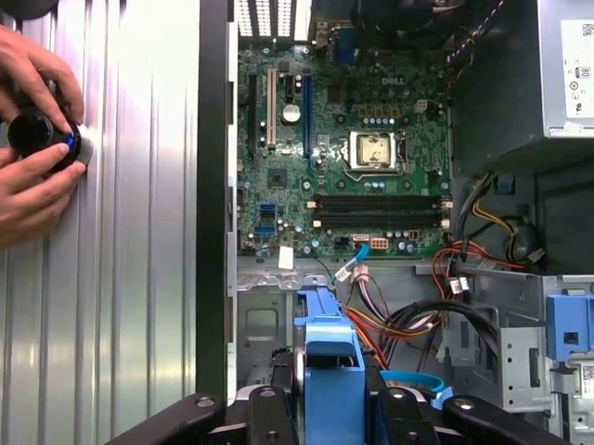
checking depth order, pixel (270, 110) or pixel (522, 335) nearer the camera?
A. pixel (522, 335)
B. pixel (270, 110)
A.
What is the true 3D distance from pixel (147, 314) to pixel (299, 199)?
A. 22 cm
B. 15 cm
A.
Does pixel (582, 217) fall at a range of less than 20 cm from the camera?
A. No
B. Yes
A.
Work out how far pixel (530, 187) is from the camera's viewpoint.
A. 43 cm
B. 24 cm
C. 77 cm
A.
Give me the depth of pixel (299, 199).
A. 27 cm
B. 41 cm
B.
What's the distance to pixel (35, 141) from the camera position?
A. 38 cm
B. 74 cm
A.
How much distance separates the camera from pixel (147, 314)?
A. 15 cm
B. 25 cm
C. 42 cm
C.
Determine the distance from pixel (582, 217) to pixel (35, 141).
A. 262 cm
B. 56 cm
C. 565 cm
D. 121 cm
B.
